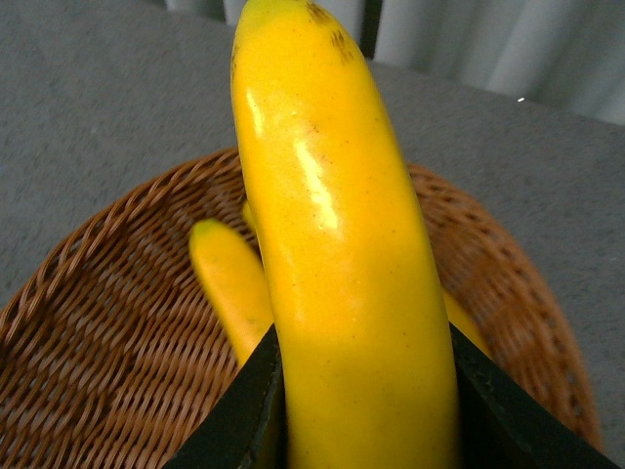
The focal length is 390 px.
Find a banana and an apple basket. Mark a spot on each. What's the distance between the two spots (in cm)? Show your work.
Banana: pixel (372, 390), depth ≈ 6.7 cm
Apple basket: pixel (118, 359), depth ≈ 20.9 cm
Difference in the image plane ≈ 12.2 cm
Depth difference = 20.9 − 6.7 = 14.2 cm
Straight-line distance = √(difference in the image plane² + depth difference²) = √(12.2² + 14.2²) = 18.7 cm
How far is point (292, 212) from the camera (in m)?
0.074
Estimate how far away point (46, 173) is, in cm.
30.3
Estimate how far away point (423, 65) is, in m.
0.401
